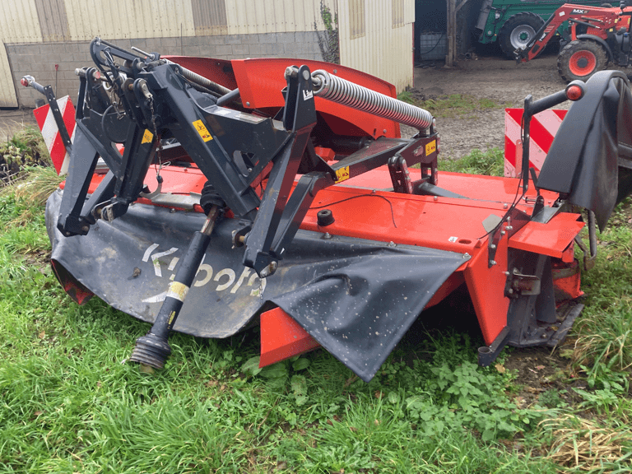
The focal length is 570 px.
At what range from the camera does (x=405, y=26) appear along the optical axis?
10888 mm

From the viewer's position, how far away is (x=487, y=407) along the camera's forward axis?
7.98ft

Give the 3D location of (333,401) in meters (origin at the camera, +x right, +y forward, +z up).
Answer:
(0.08, 2.55, -0.74)

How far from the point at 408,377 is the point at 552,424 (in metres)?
0.65

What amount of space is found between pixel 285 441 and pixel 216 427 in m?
0.30

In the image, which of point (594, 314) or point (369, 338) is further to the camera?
point (594, 314)

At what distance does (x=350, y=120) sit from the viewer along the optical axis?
339cm

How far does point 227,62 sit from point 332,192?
3.38 ft

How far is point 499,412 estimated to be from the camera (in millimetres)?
2363

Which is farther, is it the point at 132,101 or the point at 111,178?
the point at 111,178

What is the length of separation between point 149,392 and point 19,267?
5.94ft

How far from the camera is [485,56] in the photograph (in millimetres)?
14958

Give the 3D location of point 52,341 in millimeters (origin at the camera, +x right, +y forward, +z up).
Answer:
(-1456, 3138, -579)

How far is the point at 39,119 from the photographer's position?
4537mm

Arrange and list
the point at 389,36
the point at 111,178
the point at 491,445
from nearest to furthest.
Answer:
the point at 491,445, the point at 111,178, the point at 389,36

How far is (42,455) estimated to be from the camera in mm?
2304

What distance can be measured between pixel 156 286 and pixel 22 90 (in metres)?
9.09

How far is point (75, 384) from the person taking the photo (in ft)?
8.87

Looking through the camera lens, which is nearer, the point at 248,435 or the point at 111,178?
the point at 248,435

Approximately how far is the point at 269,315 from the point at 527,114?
1492 mm

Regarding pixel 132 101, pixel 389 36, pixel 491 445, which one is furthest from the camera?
pixel 389 36

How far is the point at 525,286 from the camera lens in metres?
2.74

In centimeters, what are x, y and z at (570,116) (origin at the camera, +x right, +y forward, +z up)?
(120, 266, 57)
